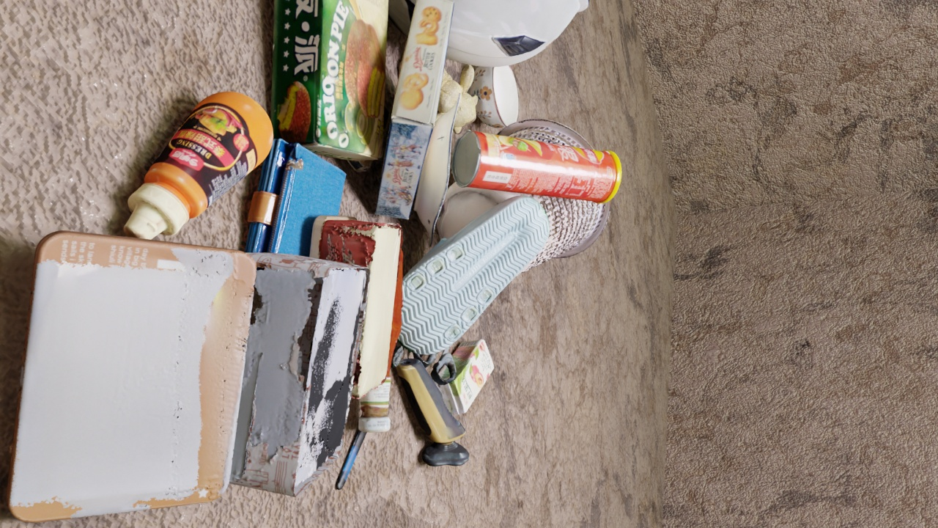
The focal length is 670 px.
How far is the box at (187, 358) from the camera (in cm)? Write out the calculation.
Opposite edges: (22, 376), (352, 376)
Real size parallel to the image plane ≈ 24.2 cm
Size in the image = 352 - 22 = 330 px
Depth = focal length · real size / size in the image = 670 · 24.2 / 330 = 49.1 cm
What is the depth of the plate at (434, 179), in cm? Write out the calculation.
Opposite edges: (458, 98), (425, 229)
Real size parallel to the image plane ≈ 17.3 cm
Size in the image = √((458 - 425)² + (229 - 98)²) = 135 px
Depth = focal length · real size / size in the image = 670 · 17.3 / 135 = 85.9 cm
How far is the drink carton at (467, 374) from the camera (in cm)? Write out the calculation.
Opposite edges: (485, 341), (447, 407)
Real size parallel to the image plane ≈ 10.7 cm
Size in the image = √((485 - 447)² + (407 - 341)²) = 76 px
Depth = focal length · real size / size in the image = 670 · 10.7 / 76 = 94.3 cm
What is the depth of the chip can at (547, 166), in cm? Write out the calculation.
Opposite edges: (452, 157), (621, 177)
Real size parallel to the image plane ≈ 21.5 cm
Size in the image = √((621 - 452)² + (177 - 157)²) = 170 px
Depth = focal length · real size / size in the image = 670 · 21.5 / 170 = 84.7 cm
